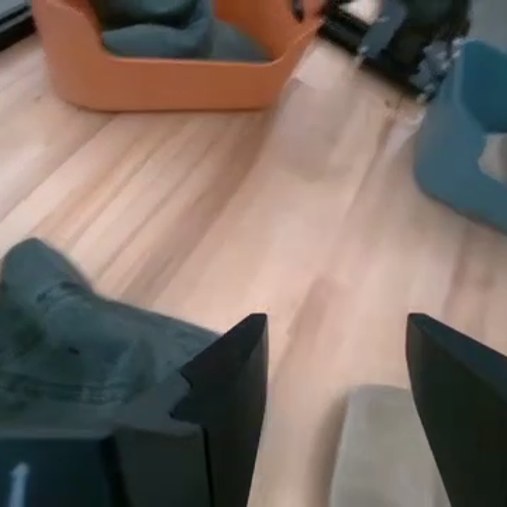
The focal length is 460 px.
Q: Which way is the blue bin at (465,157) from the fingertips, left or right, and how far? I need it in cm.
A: Roughly 17 cm right.
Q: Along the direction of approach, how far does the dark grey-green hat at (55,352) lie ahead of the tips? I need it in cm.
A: 17 cm along the approach axis.
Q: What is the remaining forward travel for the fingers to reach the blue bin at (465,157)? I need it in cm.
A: The blue bin at (465,157) is 39 cm ahead.
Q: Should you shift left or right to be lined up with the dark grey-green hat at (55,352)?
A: It's left for the dark grey-green hat at (55,352).
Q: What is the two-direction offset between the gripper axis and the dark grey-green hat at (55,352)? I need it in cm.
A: Shift 18 cm left and 11 cm down.
